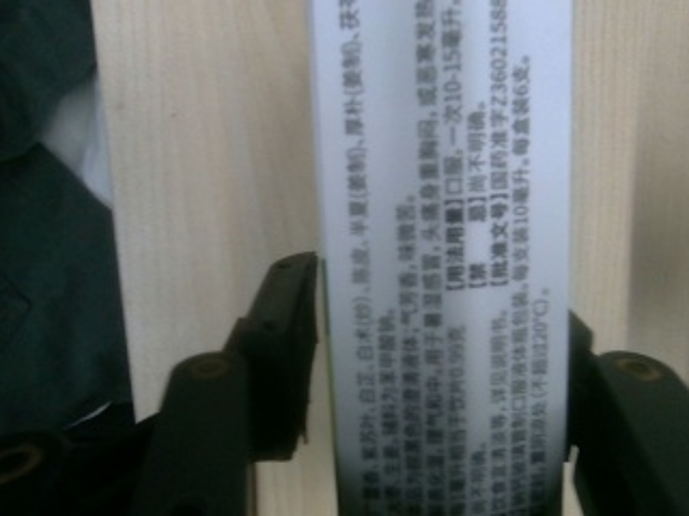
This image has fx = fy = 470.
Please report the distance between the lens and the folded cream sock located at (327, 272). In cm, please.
not in this picture
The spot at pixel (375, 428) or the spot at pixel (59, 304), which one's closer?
the spot at pixel (375, 428)
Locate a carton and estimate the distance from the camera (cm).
(444, 194), 7.2 cm
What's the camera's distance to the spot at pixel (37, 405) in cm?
24.0 cm
